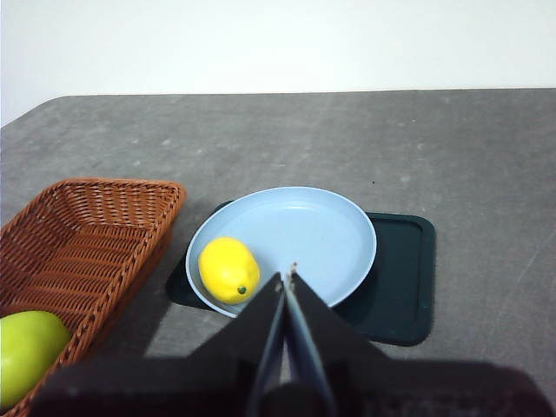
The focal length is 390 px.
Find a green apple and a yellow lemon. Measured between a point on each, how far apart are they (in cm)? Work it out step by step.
Green apple: at (26, 352), depth ≈ 30.0 cm
Yellow lemon: at (228, 268), depth ≈ 35.2 cm
Difference in the image plane ≈ 15.6 cm
Depth difference = 35.2 - 30.0 = 5.2 cm
Total distance = √(difference in the image plane² + depth difference²) = √(15.6² + 5.2²) = 16.4 cm
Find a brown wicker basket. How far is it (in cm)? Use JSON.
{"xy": [79, 235], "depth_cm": 49.2}
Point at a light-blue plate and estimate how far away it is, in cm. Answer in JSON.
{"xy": [321, 226], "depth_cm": 44.3}
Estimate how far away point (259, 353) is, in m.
0.081
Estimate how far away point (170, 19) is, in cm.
74.8
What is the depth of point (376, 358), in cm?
7.3
